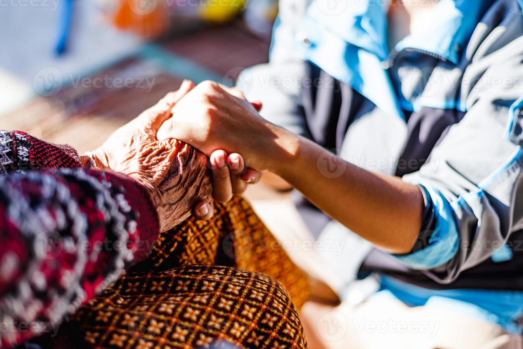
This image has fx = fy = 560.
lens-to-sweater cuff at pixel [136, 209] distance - 55.1 cm
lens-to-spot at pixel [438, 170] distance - 77.3 cm
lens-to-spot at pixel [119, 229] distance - 52.6 cm
